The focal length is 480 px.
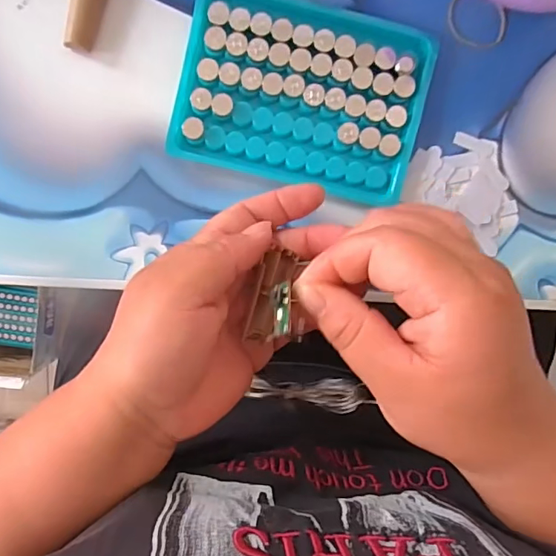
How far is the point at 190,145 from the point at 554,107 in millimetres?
207

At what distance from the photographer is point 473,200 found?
30.2 centimetres

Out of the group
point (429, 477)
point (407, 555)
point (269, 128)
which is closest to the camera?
point (407, 555)

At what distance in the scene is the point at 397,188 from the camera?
0.290 metres

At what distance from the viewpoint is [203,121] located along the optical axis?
274mm

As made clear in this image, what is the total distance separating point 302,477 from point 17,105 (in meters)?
0.252

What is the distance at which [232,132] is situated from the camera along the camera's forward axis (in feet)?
0.912

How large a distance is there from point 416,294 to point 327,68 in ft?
0.500

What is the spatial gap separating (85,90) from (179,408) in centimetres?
18.3

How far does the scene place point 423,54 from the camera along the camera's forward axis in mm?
290

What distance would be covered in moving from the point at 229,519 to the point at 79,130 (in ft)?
0.711

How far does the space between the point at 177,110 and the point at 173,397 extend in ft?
0.518

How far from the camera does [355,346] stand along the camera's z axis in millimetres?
198

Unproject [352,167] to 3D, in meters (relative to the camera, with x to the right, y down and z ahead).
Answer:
(0.038, -0.060, 0.290)

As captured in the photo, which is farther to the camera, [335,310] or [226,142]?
[226,142]

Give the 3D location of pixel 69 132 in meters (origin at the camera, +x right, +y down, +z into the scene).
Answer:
(-0.117, -0.079, 0.266)

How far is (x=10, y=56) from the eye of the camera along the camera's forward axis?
263 millimetres

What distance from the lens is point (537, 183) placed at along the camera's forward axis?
1.018 ft

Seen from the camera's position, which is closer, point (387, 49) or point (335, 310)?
point (335, 310)

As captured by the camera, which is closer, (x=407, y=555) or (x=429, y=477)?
(x=407, y=555)

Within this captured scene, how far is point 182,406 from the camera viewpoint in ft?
0.675

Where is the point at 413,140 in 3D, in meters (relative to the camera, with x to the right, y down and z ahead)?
(0.070, -0.073, 0.290)

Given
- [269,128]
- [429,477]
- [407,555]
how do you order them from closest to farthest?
1. [407,555]
2. [429,477]
3. [269,128]
